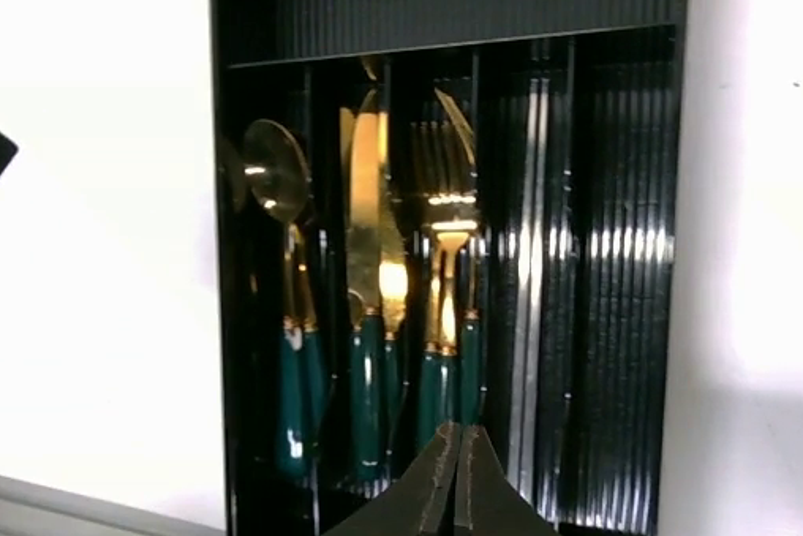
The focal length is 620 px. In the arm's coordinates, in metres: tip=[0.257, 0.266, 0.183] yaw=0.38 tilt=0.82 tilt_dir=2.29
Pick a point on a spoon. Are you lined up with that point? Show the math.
Spoon: at (277, 174)
Going straight down, the gripper lands at: (588, 365)
Error right in the image ≈ -0.151 m
Error up in the image ≈ 0.093 m
Image right, in the arm's axes = (cos(yaw), sin(yaw)) = (cos(0.38), sin(0.38)) = (0.929, 0.371)
Image up, in the arm's axes = (-sin(yaw), cos(yaw)) = (-0.371, 0.929)
Move = error right × image right + error up × image up = -0.151 × (0.929, 0.371) + 0.093 × (-0.371, 0.929) = (-0.175, 0.030) m
Goal = tip + move = (0.257, 0.266) + (-0.175, 0.030) = (0.082, 0.296) m
Distance to move = √((-0.175)² + 0.030²) = 0.178 m
Lined up (within 0.02 m)? 0.178 ≥ 0.02, so no
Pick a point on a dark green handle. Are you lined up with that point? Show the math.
Dark green handle: at (365, 342)
Going straight down, the gripper lands at: (588, 365)
Error right in the image ≈ -0.114 m
Error up in the image ≈ 0.009 m
Image right, in the arm's axes = (cos(yaw), sin(yaw)) = (cos(0.38), sin(0.38)) = (0.929, 0.371)
Image up, in the arm's axes = (-sin(yaw), cos(yaw)) = (-0.371, 0.929)
Move = error right × image right + error up × image up = -0.114 × (0.929, 0.371) + 0.009 × (-0.371, 0.929) = (-0.109, -0.034) m
Goal = tip + move = (0.257, 0.266) + (-0.109, -0.034) = (0.148, 0.232) m
Distance to move = √((-0.109)² + (-0.034)²) = 0.114 m
Lined up (within 0.02 m)? 0.114 ≥ 0.02, so no
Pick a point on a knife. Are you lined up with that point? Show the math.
Knife: at (365, 160)
Going straight down, the gripper lands at: (588, 365)
Error right in the image ≈ -0.110 m
Error up in the image ≈ 0.100 m
Image right, in the arm's axes = (cos(yaw), sin(yaw)) = (cos(0.38), sin(0.38)) = (0.929, 0.371)
Image up, in the arm's axes = (-sin(yaw), cos(yaw)) = (-0.371, 0.929)
Move = error right × image right + error up × image up = -0.110 × (0.929, 0.371) + 0.100 × (-0.371, 0.929) = (-0.139, 0.052) m
Goal = tip + move = (0.257, 0.266) + (-0.139, 0.052) = (0.118, 0.318) m
Distance to move = √((-0.139)² + 0.052²) = 0.148 m
Lined up (within 0.02 m)? 0.148 ≥ 0.02, so no
